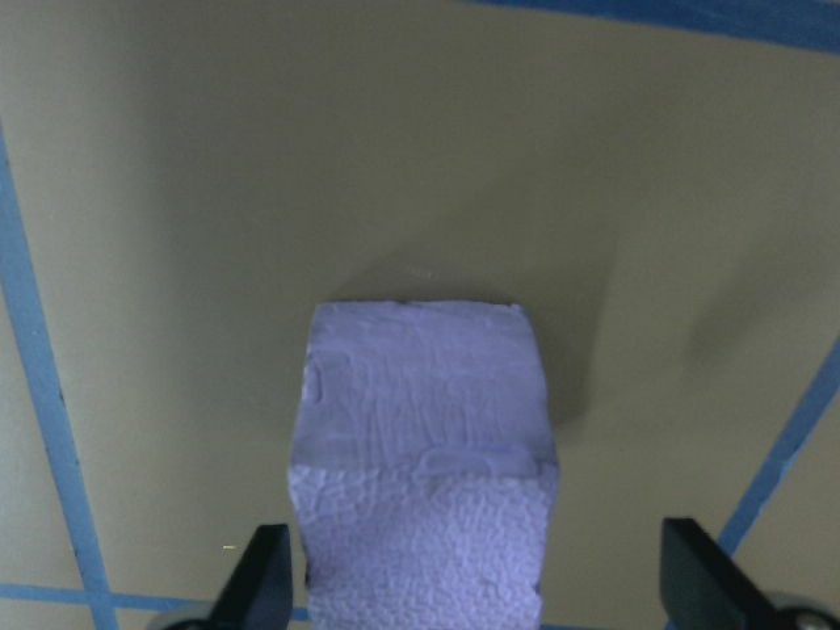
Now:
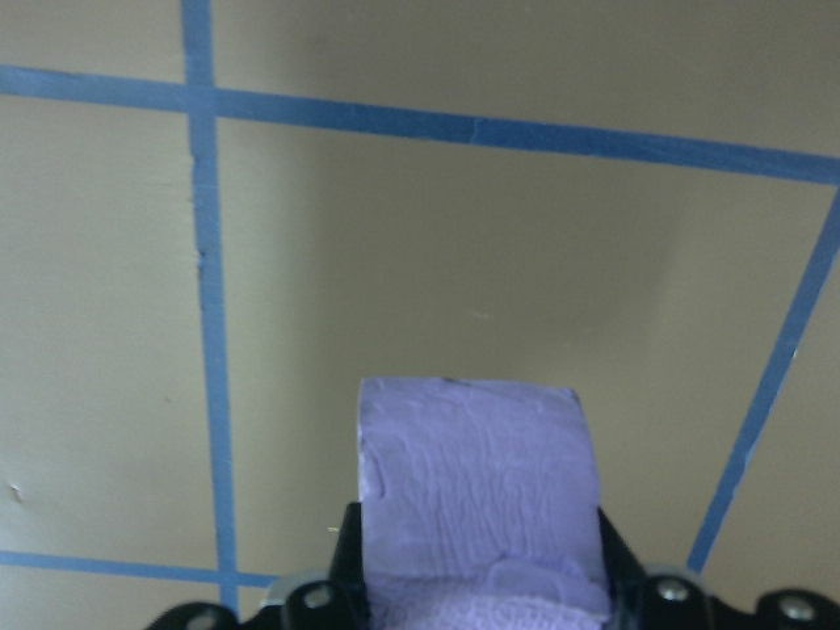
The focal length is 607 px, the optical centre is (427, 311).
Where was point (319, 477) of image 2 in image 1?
[204, 485]
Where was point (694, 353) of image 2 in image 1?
[734, 333]
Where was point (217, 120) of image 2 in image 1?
out of view
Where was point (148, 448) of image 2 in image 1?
out of view
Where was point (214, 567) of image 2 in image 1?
[79, 587]
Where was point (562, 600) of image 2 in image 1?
moved
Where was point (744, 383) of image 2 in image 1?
[797, 374]
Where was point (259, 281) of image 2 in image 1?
[75, 213]
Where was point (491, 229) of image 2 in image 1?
[439, 137]
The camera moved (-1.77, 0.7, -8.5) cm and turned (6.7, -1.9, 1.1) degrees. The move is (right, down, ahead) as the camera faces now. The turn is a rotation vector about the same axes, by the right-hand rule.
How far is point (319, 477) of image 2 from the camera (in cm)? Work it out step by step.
Match in image 1: (204, 485)
Lens distortion: small
With the camera's turn undone = (204, 485) rotated by (-6.7, 1.9, -1.1) degrees = (222, 567)
Parallax in x = 222 - 319 = -97 px
Pixels from centre = 222 - 427 = -205 px
Depth = (focal length * move right - pixels from centre * move ahead) / parallax = (607 * (-1.77) - (-205) * (-8.5)) / (-97) = (-1074.39 - 1742.5) / (-97) = -2816.89 / (-97) = 29.0 cm
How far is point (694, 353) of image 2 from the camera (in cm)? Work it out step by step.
Match in image 1: (734, 333)
Lens distortion: small
With the camera's turn undone = (734, 333) rotated by (-6.7, 1.9, -1.1) degrees = (764, 399)
Parallax in x = 764 - 694 = 70 px
Pixels from centre = 764 - 427 = 337 px
Depth = (focal length * move right - pixels from centre * move ahead) / parallax = (607 * (-1.77) - 337 * (-8.5)) / 70 = (-1074.39 - (-2864.5)) / 70 = 1790.11 / 70 = 25.6 cm
